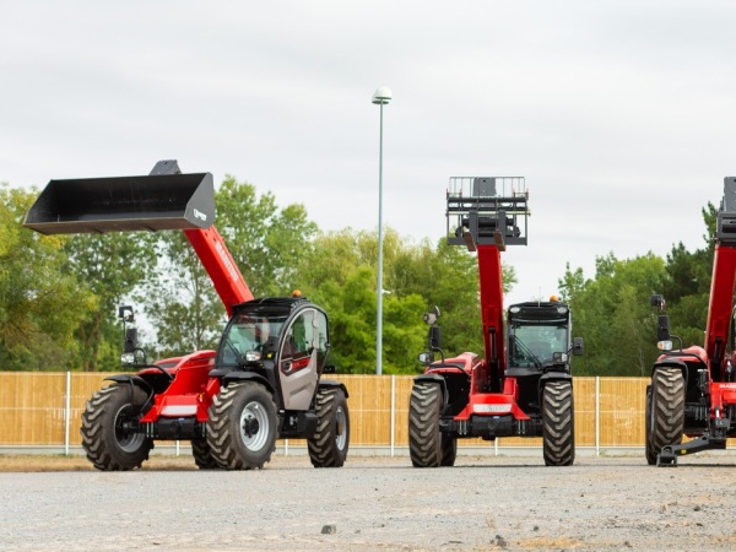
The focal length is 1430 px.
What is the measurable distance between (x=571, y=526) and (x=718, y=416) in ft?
36.3

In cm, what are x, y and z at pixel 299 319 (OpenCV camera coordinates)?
(-114, 73, 2389)

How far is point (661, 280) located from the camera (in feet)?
249

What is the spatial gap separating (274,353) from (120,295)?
53026mm

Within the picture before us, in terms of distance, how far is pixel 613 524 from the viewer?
42.3 ft

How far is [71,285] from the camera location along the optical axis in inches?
1843

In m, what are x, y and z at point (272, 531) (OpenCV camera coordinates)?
(-0.83, 2.23, 12.42)

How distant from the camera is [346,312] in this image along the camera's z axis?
6862cm

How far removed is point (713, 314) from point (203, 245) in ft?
29.0

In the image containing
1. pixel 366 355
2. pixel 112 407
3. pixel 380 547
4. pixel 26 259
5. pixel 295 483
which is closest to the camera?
pixel 380 547

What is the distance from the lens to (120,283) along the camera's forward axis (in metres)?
74.3

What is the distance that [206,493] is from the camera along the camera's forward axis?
55.5ft

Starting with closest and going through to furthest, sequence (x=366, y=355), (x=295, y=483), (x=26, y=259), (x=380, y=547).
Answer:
(x=380, y=547) < (x=295, y=483) < (x=26, y=259) < (x=366, y=355)

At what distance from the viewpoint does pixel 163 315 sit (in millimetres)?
72536

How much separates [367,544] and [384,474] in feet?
33.6

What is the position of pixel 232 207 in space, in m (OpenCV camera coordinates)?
(-6.67, -3.35, 70.11)

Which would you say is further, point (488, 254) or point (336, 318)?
point (336, 318)

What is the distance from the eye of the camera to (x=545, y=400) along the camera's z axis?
77.8ft

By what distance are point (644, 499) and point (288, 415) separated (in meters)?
9.43

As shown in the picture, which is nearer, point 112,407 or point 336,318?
point 112,407

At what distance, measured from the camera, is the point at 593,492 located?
1688cm

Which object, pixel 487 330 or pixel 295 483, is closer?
pixel 295 483

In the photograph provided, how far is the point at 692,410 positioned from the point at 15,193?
31.4 meters
